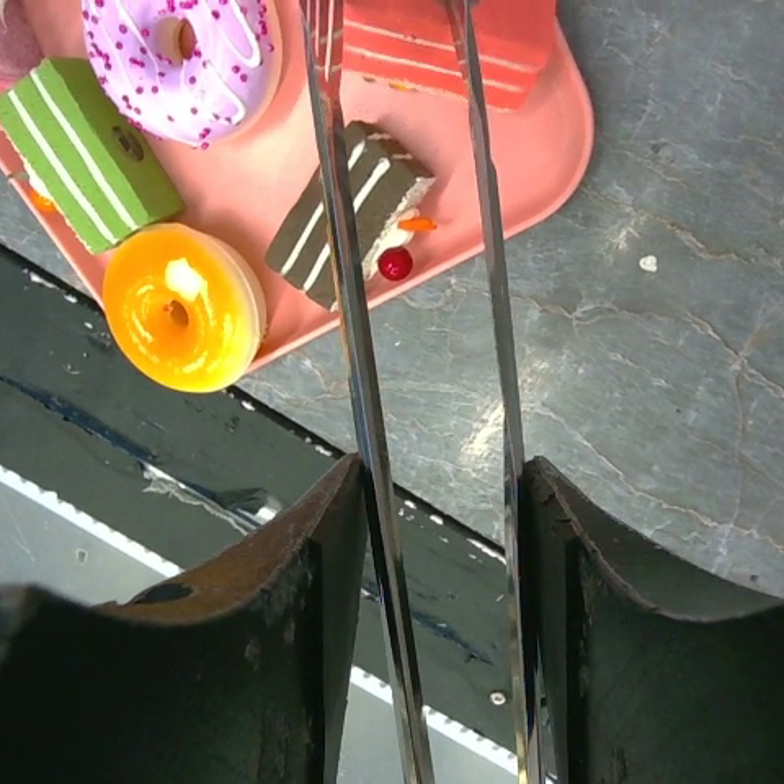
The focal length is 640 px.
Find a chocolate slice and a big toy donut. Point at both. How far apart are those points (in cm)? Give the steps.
Chocolate slice: pixel (387, 180), depth ≈ 22.8 cm
Big toy donut: pixel (188, 69), depth ≈ 21.8 cm
Gap across the image ≈ 7.6 cm
Depth gap = 22.8 - 21.8 = 1.0 cm
Distance = √(gap across the image² + depth gap²) = √(7.6² + 1.0²) = 7.7 cm
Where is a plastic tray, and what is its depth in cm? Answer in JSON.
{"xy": [239, 187], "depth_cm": 26.3}
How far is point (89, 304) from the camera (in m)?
0.299
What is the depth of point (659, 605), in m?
0.064
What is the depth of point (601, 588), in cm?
7.5
